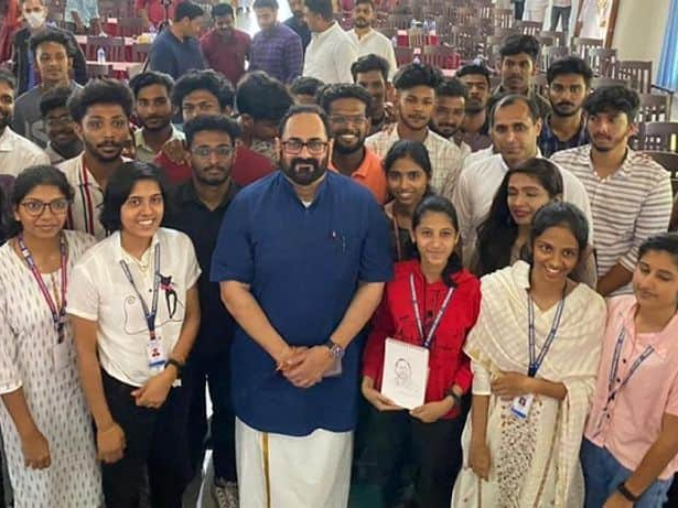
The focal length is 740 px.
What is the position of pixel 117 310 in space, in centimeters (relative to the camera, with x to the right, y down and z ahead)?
(-63, 16, 208)

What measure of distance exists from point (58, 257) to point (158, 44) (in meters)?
3.03

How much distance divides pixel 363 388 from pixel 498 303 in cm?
51

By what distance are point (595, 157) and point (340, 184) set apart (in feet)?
3.27

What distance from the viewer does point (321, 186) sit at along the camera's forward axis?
216 cm

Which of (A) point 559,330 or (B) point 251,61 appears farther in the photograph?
(B) point 251,61

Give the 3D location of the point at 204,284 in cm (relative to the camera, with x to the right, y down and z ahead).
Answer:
(-44, 10, 239)

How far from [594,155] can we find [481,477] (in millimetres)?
1178

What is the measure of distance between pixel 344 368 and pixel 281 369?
22 centimetres

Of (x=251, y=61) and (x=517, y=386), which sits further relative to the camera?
(x=251, y=61)

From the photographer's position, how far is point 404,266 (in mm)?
2278

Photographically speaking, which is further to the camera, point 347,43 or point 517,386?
point 347,43

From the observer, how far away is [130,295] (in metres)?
2.09

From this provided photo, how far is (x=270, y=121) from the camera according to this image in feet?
9.70

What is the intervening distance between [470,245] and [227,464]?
120cm

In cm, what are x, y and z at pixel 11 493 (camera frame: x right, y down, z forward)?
(-120, 88, 270)

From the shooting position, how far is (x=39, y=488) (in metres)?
2.21

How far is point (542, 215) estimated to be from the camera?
6.79 ft

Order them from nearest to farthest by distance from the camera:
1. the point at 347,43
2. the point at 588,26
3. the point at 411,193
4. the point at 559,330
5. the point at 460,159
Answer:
the point at 559,330, the point at 411,193, the point at 460,159, the point at 347,43, the point at 588,26

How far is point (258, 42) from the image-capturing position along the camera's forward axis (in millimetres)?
5150

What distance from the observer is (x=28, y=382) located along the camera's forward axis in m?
2.10

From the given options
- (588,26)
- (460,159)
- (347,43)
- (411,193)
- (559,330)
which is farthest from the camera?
(588,26)

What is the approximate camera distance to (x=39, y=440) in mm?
2124
